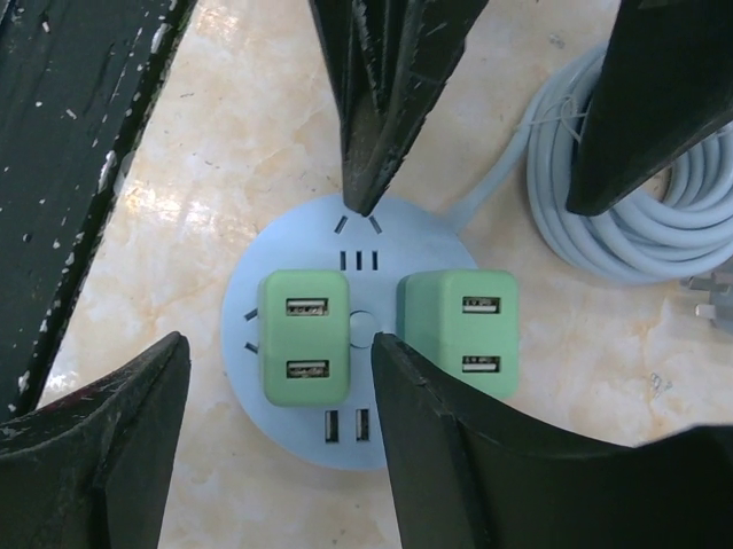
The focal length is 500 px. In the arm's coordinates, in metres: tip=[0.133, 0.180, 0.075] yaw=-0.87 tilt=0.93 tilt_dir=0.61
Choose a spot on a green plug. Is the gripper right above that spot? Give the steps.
Green plug: at (304, 295)
Where the gripper would land: (283, 346)
Offset right in the picture ~ 0.005 m
Offset up in the picture ~ 0.015 m
Picture right, in the arm's axes = (cos(yaw), sin(yaw)) = (cos(-0.87), sin(-0.87)) = (0.645, -0.764)
Picture up, in the arm's axes = (-sin(yaw), cos(yaw)) = (0.764, 0.645)
Move = offset right * picture right + offset up * picture up = 0.005 * (0.645, -0.764) + 0.015 * (0.764, 0.645) = (0.015, 0.006) m
Goal = tip + move = (0.133, 0.180) + (0.015, 0.006) = (0.148, 0.186) m
Length of the move = sqrt(0.015**2 + 0.006**2) = 0.016 m
Lined up (within 0.02 m)? 0.016 < 0.02, so yes
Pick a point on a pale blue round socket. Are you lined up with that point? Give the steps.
Pale blue round socket: at (314, 240)
Where the gripper would land: (283, 346)
Offset right in the picture ~ 0.016 m
Offset up in the picture ~ 0.038 m
Picture right, in the arm's axes = (cos(yaw), sin(yaw)) = (cos(-0.87), sin(-0.87)) = (0.645, -0.764)
Picture up, in the arm's axes = (-sin(yaw), cos(yaw)) = (0.764, 0.645)
Move = offset right * picture right + offset up * picture up = 0.016 * (0.645, -0.764) + 0.038 * (0.764, 0.645) = (0.039, 0.012) m
Goal = tip + move = (0.133, 0.180) + (0.039, 0.012) = (0.172, 0.192) m
Length of the move = sqrt(0.039**2 + 0.012**2) = 0.041 m
Lined up (within 0.02 m)? 0.041 >= 0.02, so no
